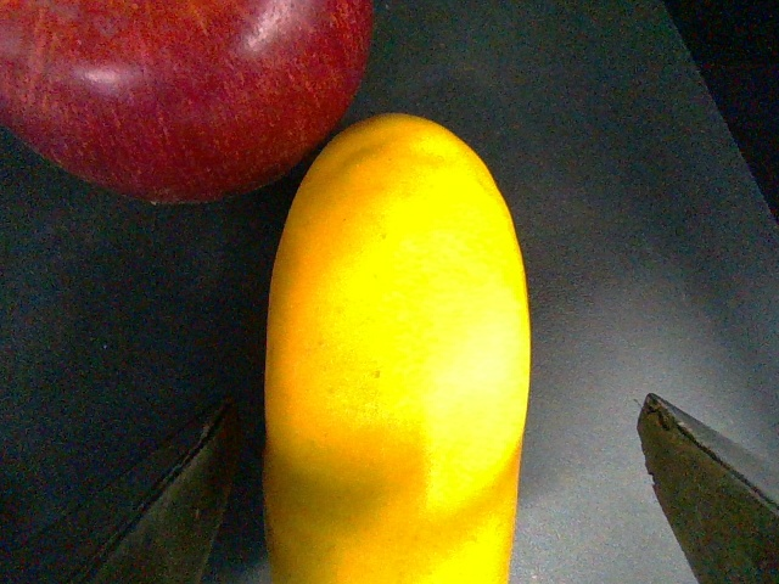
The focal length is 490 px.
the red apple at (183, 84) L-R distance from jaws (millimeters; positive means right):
-40
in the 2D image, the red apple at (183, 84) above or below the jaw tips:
above
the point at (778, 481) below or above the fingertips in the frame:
below
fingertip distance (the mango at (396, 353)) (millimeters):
27
